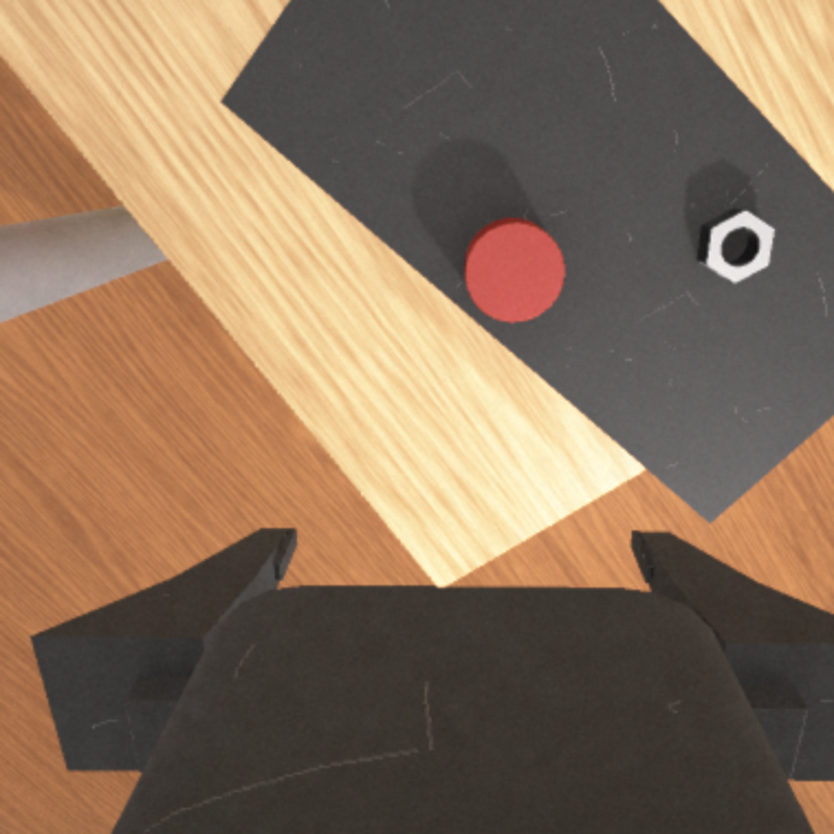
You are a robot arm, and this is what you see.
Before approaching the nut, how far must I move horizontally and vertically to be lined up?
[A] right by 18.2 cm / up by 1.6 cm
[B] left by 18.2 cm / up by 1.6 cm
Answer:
A
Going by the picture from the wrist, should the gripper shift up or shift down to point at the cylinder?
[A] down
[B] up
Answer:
B
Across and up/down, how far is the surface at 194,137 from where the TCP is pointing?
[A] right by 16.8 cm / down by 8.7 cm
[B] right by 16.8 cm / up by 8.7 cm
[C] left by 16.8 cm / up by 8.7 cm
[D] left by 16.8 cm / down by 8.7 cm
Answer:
C
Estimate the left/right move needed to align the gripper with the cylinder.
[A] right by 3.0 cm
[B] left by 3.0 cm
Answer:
A
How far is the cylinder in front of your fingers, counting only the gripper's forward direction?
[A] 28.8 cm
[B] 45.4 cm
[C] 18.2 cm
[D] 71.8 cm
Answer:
A
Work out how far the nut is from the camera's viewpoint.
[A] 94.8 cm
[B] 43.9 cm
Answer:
B
